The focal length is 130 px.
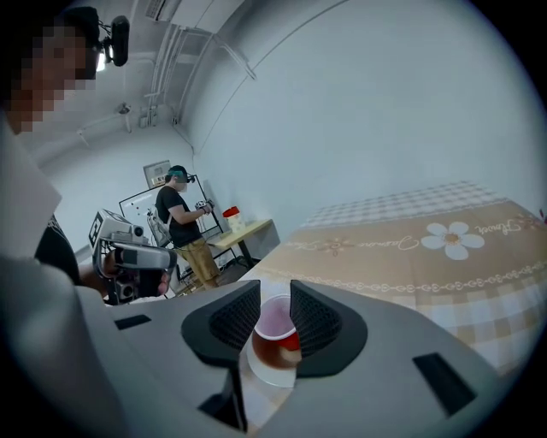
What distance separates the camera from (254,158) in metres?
1.224

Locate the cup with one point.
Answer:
[276,328]

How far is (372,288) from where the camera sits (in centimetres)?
20.1

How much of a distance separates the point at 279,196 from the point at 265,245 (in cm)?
79.0

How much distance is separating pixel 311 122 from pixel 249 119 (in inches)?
25.32

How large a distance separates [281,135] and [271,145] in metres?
0.132

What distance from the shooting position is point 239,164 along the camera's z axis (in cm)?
139.5

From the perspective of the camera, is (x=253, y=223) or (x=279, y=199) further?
(x=253, y=223)

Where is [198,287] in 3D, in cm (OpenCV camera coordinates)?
(-114.8, 109.7, 172.2)

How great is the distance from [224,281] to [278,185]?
1.680 metres

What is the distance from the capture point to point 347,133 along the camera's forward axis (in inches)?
25.40

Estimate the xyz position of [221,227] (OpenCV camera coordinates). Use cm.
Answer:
(-86.6, 18.5, 214.3)

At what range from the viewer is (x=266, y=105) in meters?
0.892

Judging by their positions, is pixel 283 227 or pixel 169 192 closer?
pixel 169 192

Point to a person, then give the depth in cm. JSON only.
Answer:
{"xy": [182, 224], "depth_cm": 101.4}

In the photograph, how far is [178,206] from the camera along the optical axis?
0.974 meters

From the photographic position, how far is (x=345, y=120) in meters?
0.615

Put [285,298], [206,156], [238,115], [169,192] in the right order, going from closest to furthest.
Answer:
[285,298]
[169,192]
[238,115]
[206,156]

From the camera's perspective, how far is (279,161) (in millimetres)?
1061
